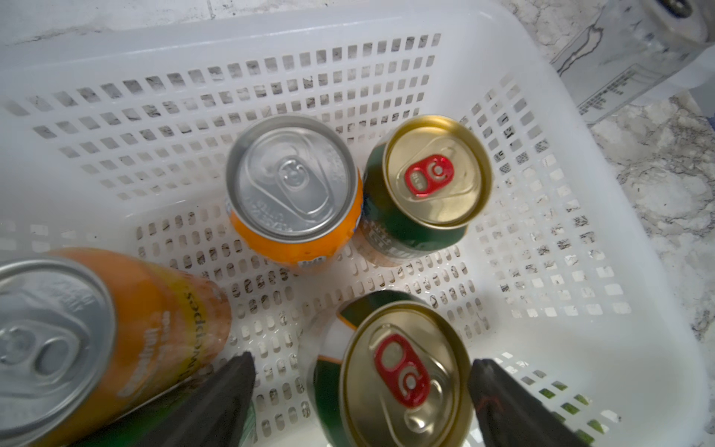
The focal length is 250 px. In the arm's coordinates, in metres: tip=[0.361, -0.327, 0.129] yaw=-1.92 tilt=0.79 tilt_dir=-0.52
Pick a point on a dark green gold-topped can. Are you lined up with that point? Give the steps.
Dark green gold-topped can: pixel (402, 383)
Where the gripper would land if lowered straight down: (361, 369)
Gap right in the picture ≈ 0.015 m
Gap up in the picture ≈ -0.004 m
Picture right, in the arm's axes = (cos(yaw), sin(yaw)) = (cos(-1.92), sin(-1.92)) = (-0.342, -0.940)
Picture up, in the arm's axes = (-sin(yaw), cos(yaw)) = (0.940, -0.342)
Move = gap right · picture right + gap up · picture up = 0.015 · (-0.342, -0.940) + (-0.004) · (0.940, -0.342) = (-0.009, -0.013) m
New position = tip + move = (0.361, -0.327) + (-0.009, -0.013) = (0.352, -0.340) m
Distance to move = √((-0.009)² + (-0.013)²) = 0.016 m
Lined up (within 0.02 m)? 0.016 < 0.02, so yes
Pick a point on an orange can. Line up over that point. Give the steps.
Orange can: pixel (294, 185)
Where the gripper would land if lowered straight down: (361, 369)
Gap right in the picture ≈ -0.028 m
Gap up in the picture ≈ 0.065 m
Picture right, in the arm's axes = (cos(yaw), sin(yaw)) = (cos(-1.92), sin(-1.92)) = (-0.342, -0.940)
Picture up, in the arm's axes = (-sin(yaw), cos(yaw)) = (0.940, -0.342)
Move = gap right · picture right + gap up · picture up = -0.028 · (-0.342, -0.940) + 0.065 · (0.940, -0.342) = (0.071, 0.004) m
New position = tip + move = (0.361, -0.327) + (0.071, 0.004) = (0.432, -0.323) m
Distance to move = √(0.071² + 0.004²) = 0.071 m
Lined up to begin with (within 0.02 m)? 0.071 ≥ 0.02, so no
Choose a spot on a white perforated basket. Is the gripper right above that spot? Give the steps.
White perforated basket: pixel (270, 34)
Where the gripper would land if lowered straight down: (361, 369)
Gap right in the picture ≈ -0.049 m
Gap up in the picture ≈ 0.158 m
Picture right, in the arm's axes = (cos(yaw), sin(yaw)) = (cos(-1.92), sin(-1.92)) = (-0.342, -0.940)
Picture up, in the arm's axes = (-sin(yaw), cos(yaw)) = (0.940, -0.342)
Move = gap right · picture right + gap up · picture up = -0.049 · (-0.342, -0.940) + 0.158 · (0.940, -0.342) = (0.165, -0.008) m
New position = tip + move = (0.361, -0.327) + (0.165, -0.008) = (0.526, -0.335) m
Distance to move = √(0.165² + (-0.008)²) = 0.165 m
Lined up (within 0.02 m)? 0.165 ≥ 0.02, so no
